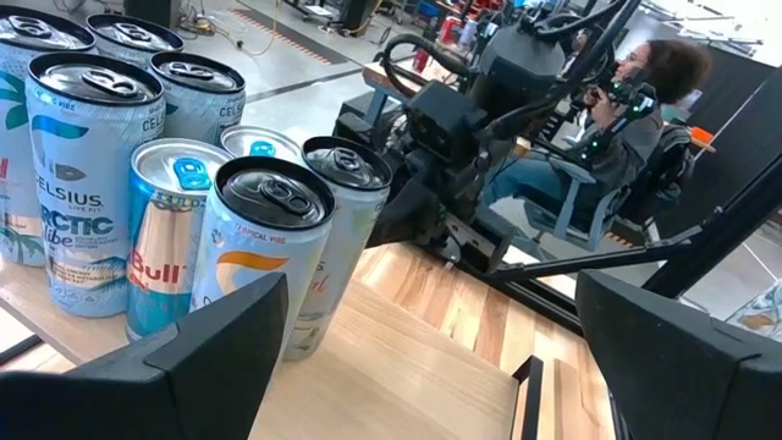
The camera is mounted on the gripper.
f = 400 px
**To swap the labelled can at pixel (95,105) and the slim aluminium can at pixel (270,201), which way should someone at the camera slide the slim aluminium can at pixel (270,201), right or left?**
left

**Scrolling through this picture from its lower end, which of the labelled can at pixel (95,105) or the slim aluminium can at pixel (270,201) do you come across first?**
the slim aluminium can

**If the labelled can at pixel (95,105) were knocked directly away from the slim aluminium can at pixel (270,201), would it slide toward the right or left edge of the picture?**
left

